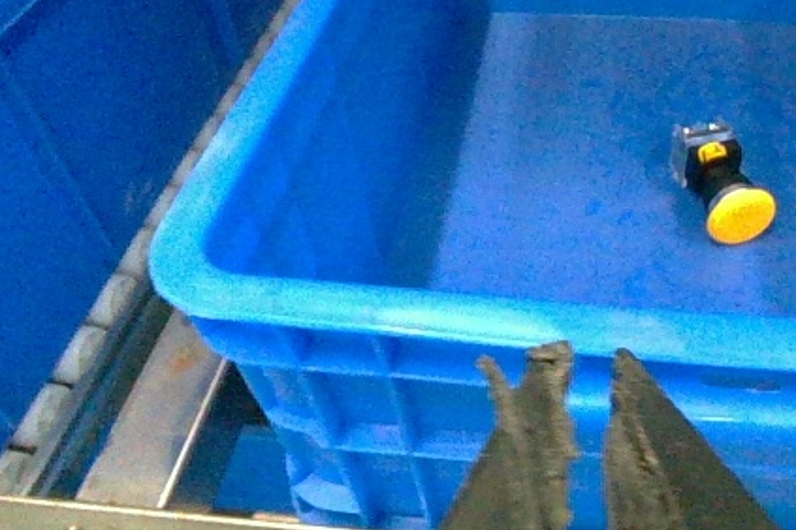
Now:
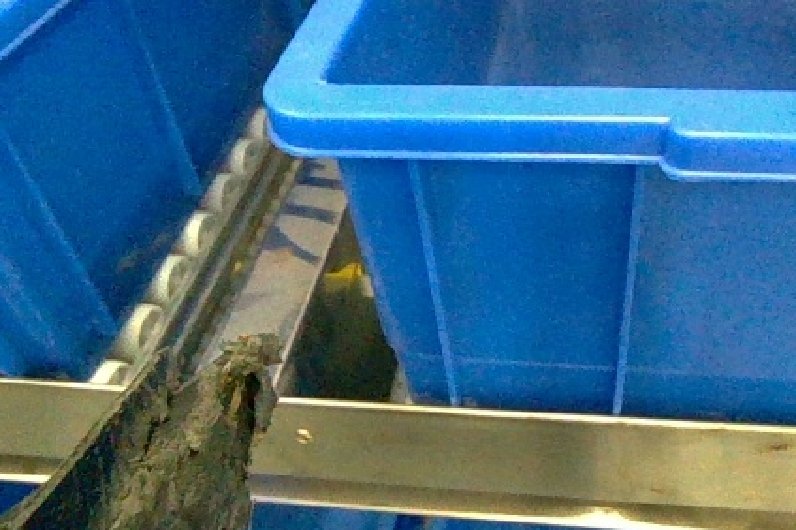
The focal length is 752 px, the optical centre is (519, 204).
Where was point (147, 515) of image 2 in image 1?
on the gripper
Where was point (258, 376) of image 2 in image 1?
on the gripper
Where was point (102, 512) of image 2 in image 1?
on the gripper
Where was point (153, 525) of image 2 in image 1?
on the gripper
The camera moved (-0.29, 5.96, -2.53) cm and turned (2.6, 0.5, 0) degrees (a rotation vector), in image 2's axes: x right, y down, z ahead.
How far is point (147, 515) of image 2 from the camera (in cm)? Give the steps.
In image 1: it moves with the camera, so can't triangulate
Depth ≈ 7.4 cm
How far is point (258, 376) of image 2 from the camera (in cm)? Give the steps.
In image 1: it moves with the camera, so can't triangulate
Depth ≈ 9.5 cm
